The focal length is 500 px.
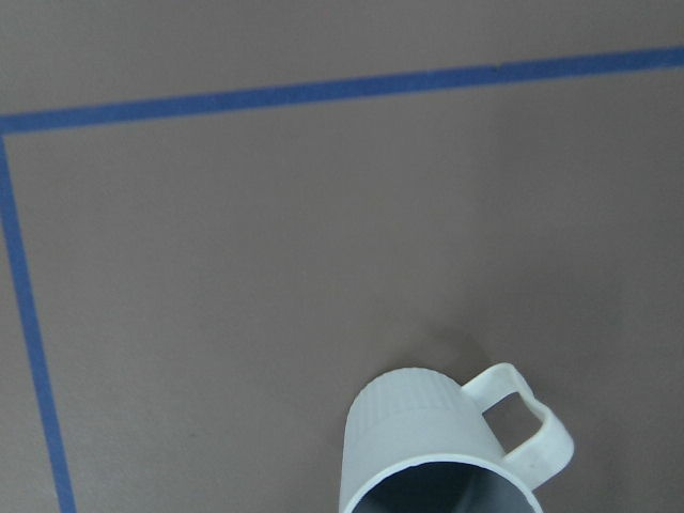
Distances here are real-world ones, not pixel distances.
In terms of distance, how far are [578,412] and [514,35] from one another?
20.7 cm

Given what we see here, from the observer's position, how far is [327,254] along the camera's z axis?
10.68 inches

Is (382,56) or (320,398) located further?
(320,398)

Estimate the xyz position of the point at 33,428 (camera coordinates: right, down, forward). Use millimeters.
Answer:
(-182, 100, 292)

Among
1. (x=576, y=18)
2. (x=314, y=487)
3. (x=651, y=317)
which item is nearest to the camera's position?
(x=576, y=18)

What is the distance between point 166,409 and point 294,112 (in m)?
0.183

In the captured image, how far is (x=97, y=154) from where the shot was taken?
0.266 metres

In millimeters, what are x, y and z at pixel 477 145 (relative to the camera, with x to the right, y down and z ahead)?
(70, -59, 260)

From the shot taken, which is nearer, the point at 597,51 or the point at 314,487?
the point at 597,51

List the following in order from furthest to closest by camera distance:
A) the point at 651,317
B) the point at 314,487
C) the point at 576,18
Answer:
the point at 314,487, the point at 651,317, the point at 576,18

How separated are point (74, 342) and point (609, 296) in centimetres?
30.0

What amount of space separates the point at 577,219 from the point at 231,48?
20.2 centimetres

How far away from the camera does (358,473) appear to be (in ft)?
0.645

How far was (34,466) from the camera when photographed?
29.6cm

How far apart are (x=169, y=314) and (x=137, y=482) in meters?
0.106

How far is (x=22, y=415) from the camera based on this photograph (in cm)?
29.1

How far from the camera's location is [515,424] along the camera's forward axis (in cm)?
28.4

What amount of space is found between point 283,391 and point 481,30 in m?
0.220

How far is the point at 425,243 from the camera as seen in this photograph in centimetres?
26.9

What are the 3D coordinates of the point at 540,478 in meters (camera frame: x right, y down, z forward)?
(0.079, 0.088, 0.199)

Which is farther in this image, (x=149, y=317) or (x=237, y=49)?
(x=149, y=317)

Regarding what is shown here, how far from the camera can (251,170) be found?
0.870ft

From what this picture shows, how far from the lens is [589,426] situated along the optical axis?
0.928ft
